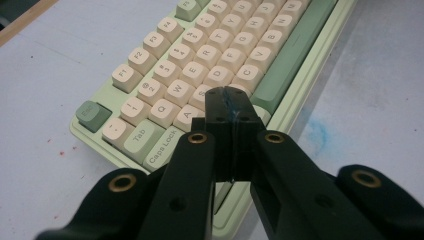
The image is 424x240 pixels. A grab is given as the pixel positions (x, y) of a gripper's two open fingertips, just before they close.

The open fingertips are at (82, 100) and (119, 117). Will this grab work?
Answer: No

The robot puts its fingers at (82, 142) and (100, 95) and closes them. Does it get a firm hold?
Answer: Yes

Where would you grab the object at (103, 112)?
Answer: [[73, 139], [112, 96]]

